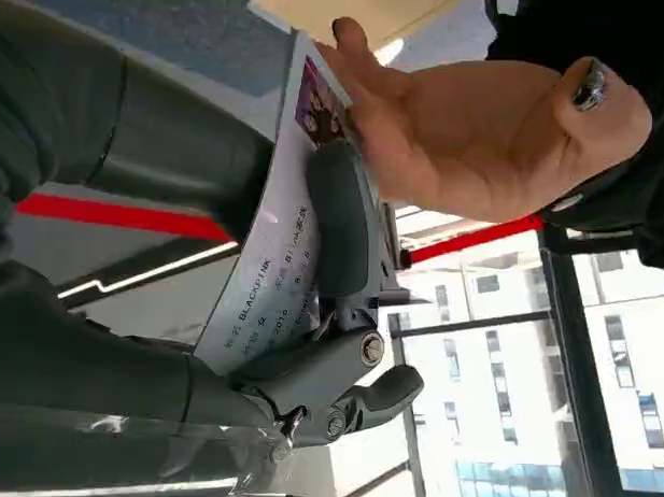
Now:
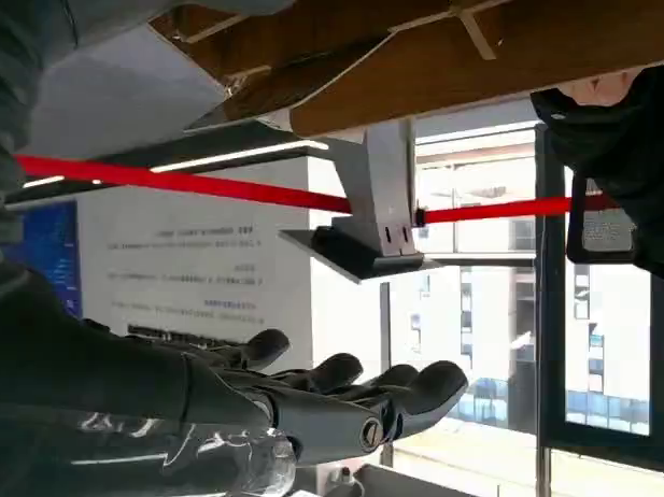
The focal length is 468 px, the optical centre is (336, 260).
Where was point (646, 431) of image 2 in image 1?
out of view
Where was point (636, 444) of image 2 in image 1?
out of view
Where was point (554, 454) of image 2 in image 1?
out of view
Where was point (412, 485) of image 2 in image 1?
out of view
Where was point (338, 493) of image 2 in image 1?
out of view
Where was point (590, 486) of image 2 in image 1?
out of view
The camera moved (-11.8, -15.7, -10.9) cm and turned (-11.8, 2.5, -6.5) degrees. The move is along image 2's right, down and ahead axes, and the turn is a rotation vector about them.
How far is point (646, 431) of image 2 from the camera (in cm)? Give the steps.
In image 1: out of view, so can't triangulate
Estimated depth ~ 297.8 cm
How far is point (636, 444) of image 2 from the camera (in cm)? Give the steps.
In image 1: out of view, so can't triangulate
Estimated depth ~ 300.8 cm
